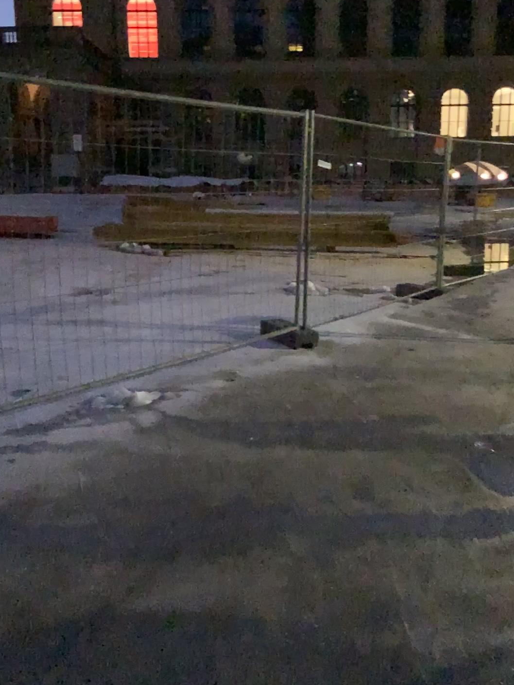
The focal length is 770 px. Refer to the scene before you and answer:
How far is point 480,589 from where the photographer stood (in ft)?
9.43

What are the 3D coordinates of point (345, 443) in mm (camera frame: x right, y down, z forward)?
(503, 577, 4394)

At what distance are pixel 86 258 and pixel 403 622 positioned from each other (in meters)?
2.96

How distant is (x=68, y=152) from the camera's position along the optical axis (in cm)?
447

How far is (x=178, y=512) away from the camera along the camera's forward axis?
3469 millimetres

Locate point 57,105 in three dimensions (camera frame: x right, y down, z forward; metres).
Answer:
(-1.11, -1.32, 4.35)

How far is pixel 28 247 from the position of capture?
4.32 m

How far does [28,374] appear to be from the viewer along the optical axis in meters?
4.51

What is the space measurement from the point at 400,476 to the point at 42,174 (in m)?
2.54

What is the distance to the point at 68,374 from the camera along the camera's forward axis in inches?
189

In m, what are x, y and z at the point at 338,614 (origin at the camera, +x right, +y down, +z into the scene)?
(0.28, 0.95, 2.68)

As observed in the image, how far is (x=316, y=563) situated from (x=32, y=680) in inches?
46.0

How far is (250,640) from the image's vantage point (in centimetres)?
253

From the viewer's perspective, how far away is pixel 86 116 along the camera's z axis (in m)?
4.52

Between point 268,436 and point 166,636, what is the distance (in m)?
2.02

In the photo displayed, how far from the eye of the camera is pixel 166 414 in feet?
15.6
